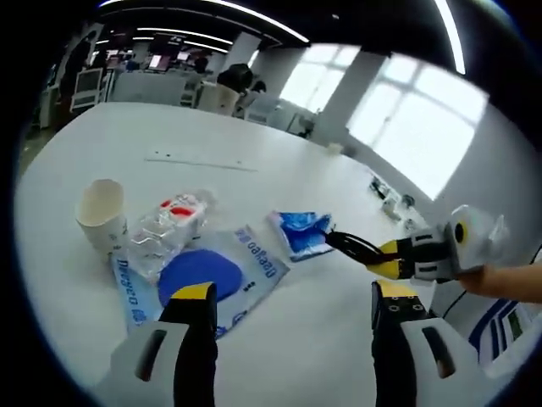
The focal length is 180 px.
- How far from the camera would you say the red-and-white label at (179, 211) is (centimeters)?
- 18.2 cm
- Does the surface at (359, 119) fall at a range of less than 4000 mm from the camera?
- yes
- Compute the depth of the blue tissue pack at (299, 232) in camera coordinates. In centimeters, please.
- 32.0 cm
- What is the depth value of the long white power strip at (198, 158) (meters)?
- 0.398 m
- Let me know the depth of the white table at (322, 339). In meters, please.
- 0.192 m
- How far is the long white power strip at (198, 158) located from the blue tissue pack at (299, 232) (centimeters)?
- 30.5 cm
